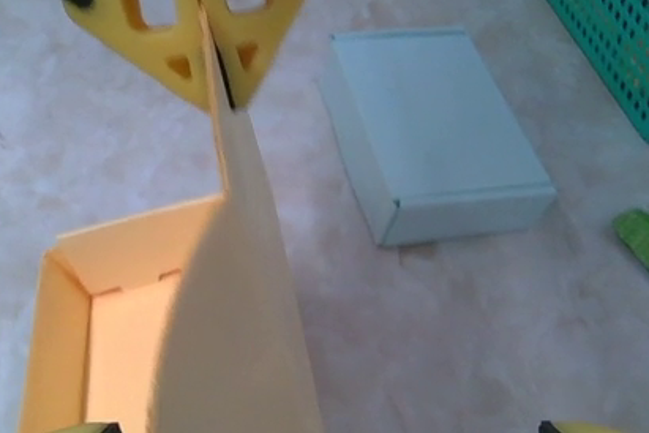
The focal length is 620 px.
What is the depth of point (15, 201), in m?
0.359
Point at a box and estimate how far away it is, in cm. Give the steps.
Pixel: (436, 152)
Endpoints: (344, 166), (505, 101)
Size in the image = √((505 − 344)² + (166 − 101)²) = 174 px
Actual size ≈ 11.3 cm
Depth = focal length × actual size / size in the image = 620 × 11.3 / 174 = 40.3 cm
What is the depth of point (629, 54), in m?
0.446
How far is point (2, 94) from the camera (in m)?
0.406
